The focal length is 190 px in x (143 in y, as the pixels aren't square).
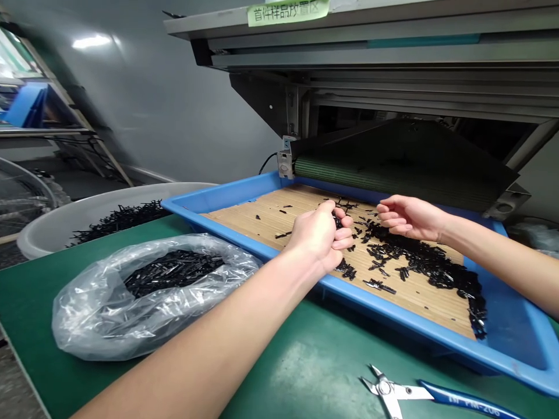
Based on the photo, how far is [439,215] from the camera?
0.221 m

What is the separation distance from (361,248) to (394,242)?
0.074 meters

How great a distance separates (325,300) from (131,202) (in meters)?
0.940

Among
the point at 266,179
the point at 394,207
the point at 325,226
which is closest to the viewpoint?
the point at 325,226

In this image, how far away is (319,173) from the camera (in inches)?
16.92

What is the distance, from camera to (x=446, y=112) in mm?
368

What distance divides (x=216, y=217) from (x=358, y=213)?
31.3 centimetres

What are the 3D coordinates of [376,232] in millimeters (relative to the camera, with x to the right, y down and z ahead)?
(201, 64, 356)

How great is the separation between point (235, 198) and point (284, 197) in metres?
0.120

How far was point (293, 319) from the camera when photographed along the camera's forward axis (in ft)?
0.787

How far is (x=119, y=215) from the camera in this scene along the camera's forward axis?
889mm

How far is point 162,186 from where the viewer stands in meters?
1.104

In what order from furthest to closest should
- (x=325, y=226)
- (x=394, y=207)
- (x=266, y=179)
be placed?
1. (x=266, y=179)
2. (x=394, y=207)
3. (x=325, y=226)

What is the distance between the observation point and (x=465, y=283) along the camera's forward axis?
0.222 m

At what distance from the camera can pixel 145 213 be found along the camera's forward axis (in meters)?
0.875

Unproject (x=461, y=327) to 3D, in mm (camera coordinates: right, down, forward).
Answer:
(208, 185, 172)

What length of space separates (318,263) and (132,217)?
881 mm

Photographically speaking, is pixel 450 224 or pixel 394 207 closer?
pixel 450 224

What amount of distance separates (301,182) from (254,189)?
159 millimetres

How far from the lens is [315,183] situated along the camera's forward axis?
59.4 centimetres

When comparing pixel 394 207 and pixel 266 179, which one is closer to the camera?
pixel 394 207

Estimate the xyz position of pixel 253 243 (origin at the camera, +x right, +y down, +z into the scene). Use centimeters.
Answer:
(-3.2, 6.1, 26.9)
